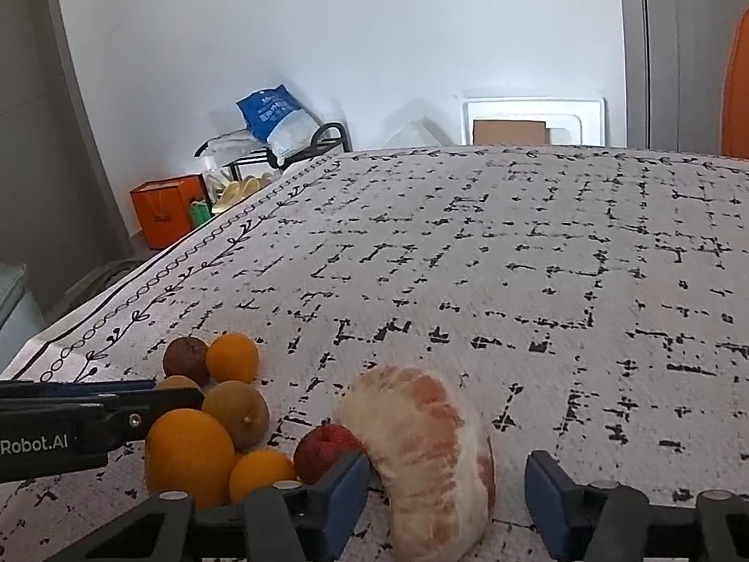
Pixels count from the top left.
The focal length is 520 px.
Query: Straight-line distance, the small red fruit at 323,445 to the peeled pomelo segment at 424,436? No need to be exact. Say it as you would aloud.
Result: Three centimetres.
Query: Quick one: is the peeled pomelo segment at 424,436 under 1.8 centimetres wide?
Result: No.
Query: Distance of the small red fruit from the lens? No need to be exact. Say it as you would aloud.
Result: Seventeen centimetres.
